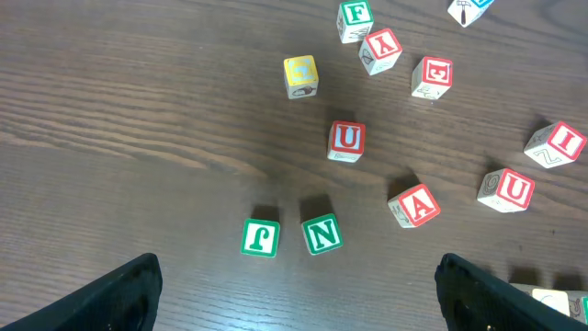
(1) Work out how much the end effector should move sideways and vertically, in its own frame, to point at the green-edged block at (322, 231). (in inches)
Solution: 0.9 inches right and 3.6 inches down
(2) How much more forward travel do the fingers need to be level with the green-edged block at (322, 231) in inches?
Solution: 5.3 inches
